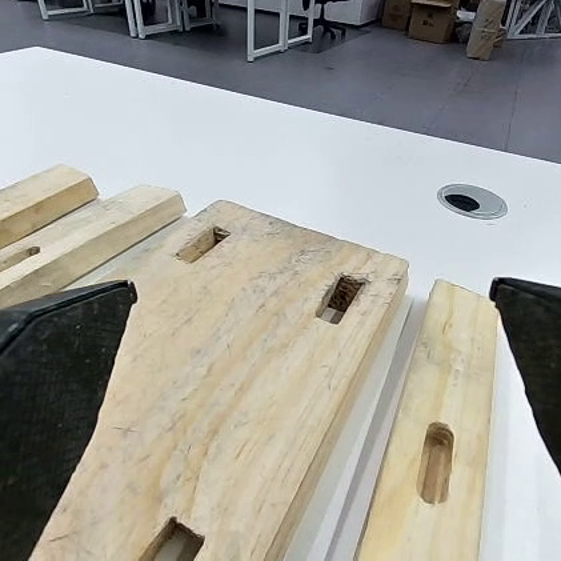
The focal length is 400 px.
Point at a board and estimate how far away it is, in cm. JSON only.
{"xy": [424, 515], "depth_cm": 13.7}
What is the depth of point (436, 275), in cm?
27.5
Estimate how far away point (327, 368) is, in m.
0.174
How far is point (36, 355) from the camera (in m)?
0.065
